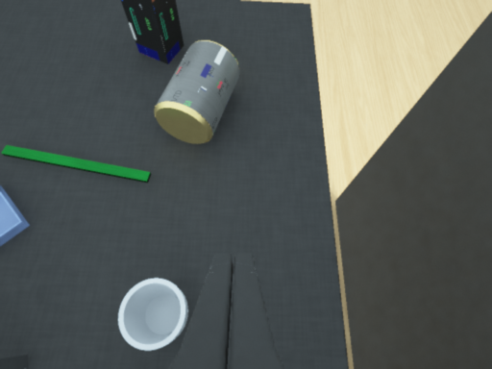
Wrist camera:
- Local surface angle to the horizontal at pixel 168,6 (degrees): 90°
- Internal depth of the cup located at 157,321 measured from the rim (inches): 2 inches
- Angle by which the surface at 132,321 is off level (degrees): 85°
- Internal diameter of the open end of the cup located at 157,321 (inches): 2 inches
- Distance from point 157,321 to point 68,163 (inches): 9 inches
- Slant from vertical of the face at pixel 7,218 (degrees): 90°
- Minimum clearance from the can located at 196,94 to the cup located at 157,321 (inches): 7 inches
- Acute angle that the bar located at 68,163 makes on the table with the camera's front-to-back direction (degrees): 83°
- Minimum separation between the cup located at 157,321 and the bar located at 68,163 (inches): 5 inches
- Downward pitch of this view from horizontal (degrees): 65°
